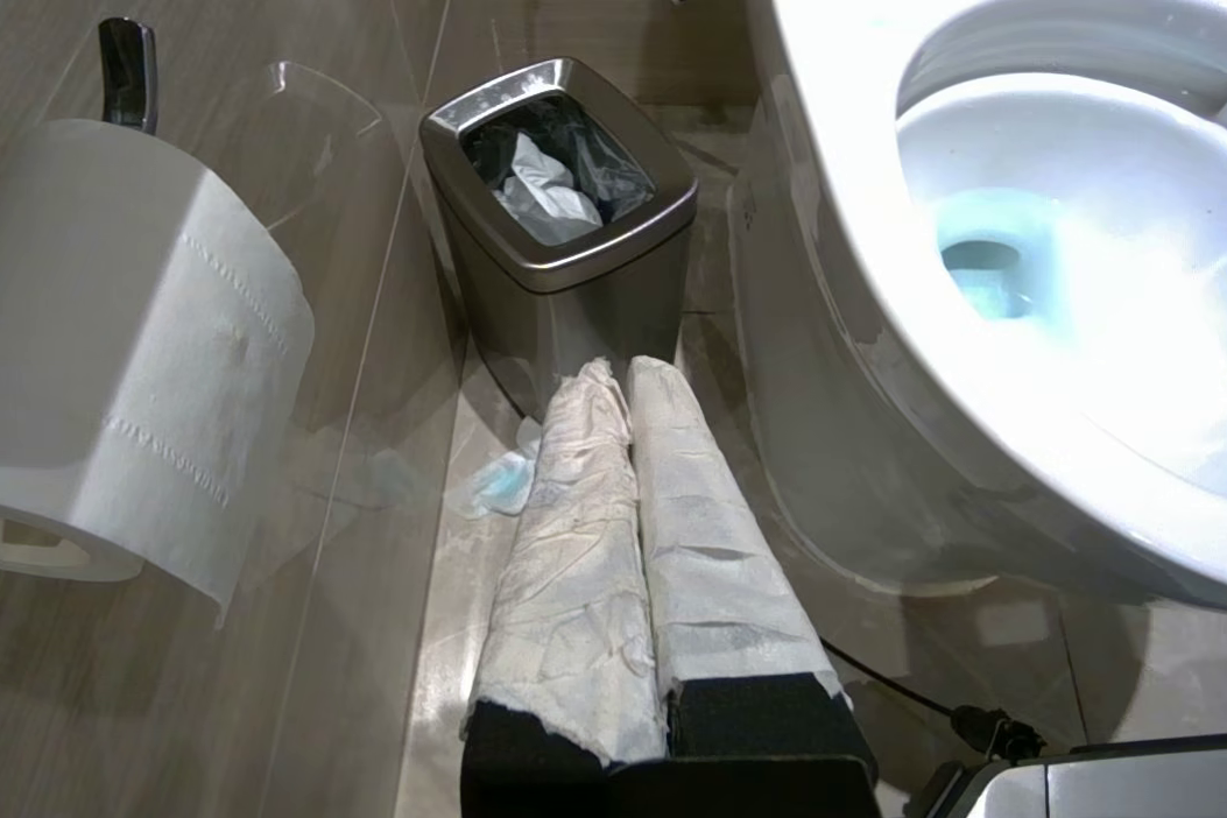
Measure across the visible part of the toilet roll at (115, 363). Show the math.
True size ≈ 11.7 cm
Endpoints: (10, 569), (213, 173)
Size in pixels = √((213 - 10)² + (569 - 173)²) = 445 px
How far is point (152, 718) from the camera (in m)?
0.33
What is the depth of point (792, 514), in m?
0.79
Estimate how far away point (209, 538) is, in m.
0.20
